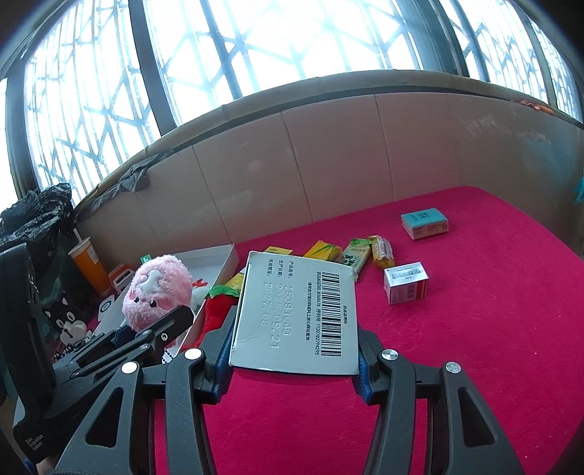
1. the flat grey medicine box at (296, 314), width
The true width of the flat grey medicine box at (296, 314) is 5.1 centimeters.
